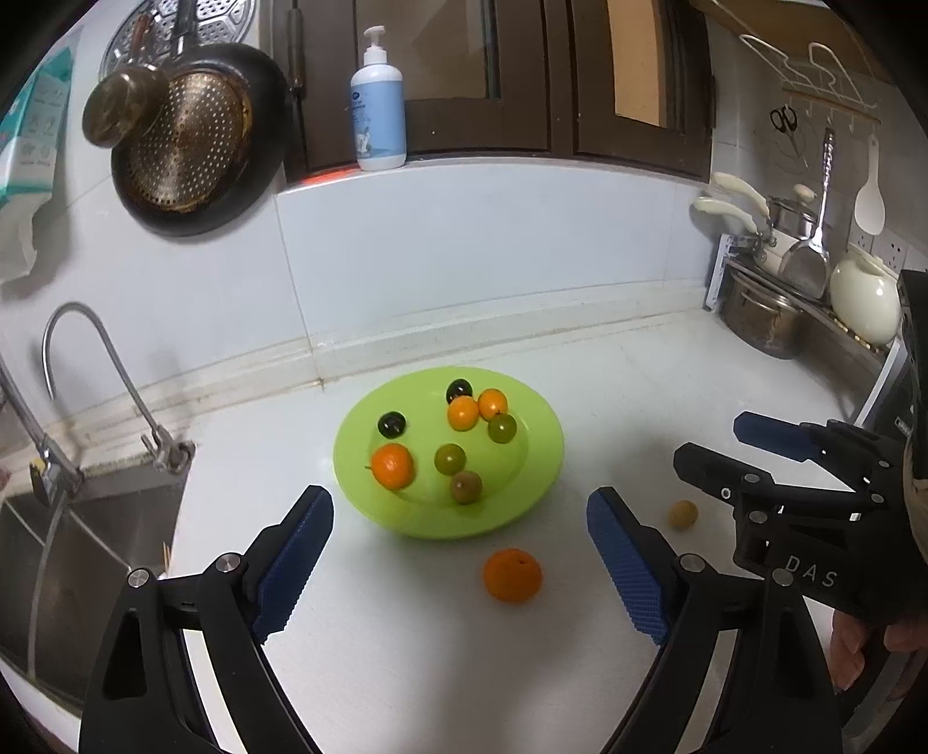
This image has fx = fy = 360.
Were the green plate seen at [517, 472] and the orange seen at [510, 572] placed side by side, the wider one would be the green plate.
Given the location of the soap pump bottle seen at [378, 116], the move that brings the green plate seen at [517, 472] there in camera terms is 5 in to the left, 14 in up and 1 in back.
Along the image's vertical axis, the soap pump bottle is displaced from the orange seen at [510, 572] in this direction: up.
